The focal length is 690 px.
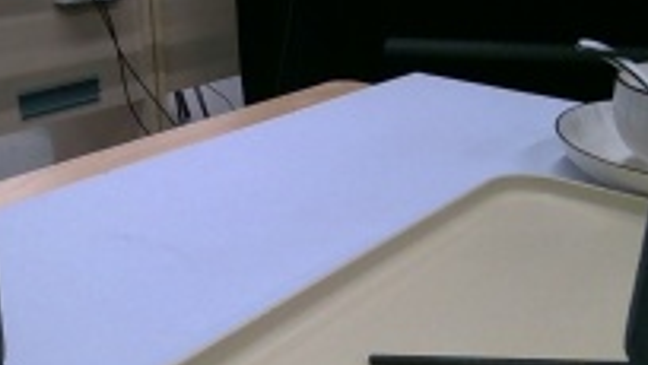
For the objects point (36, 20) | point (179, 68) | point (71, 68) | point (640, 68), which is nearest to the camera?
point (640, 68)

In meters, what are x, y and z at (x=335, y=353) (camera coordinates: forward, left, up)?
(0.288, -0.004, -0.071)

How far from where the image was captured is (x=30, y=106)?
1.44 m

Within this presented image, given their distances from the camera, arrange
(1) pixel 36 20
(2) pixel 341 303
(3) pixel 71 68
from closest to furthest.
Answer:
(2) pixel 341 303
(1) pixel 36 20
(3) pixel 71 68

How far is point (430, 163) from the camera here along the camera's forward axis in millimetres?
508

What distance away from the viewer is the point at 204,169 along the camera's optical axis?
490 millimetres

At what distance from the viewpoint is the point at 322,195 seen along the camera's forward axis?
45.1 cm

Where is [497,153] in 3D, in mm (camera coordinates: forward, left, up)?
(529, -125, 21)

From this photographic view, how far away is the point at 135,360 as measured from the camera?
0.923 ft

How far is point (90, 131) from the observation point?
5.149ft

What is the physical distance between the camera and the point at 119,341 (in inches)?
11.50

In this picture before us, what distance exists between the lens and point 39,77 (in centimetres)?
142.9

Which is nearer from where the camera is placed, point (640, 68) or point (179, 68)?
point (640, 68)

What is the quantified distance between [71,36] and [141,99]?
0.786ft

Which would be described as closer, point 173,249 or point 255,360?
point 255,360

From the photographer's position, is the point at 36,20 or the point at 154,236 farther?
the point at 36,20

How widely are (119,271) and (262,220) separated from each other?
0.10 metres

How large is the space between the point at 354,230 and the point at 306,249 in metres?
0.04

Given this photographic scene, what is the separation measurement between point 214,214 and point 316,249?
7.7 centimetres

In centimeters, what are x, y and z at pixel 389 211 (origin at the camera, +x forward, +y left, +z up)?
(42.8, -3.8, -1.8)

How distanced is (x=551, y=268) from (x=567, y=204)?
0.09 m

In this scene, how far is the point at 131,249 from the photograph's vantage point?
0.37 m

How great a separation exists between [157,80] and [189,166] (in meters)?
1.20
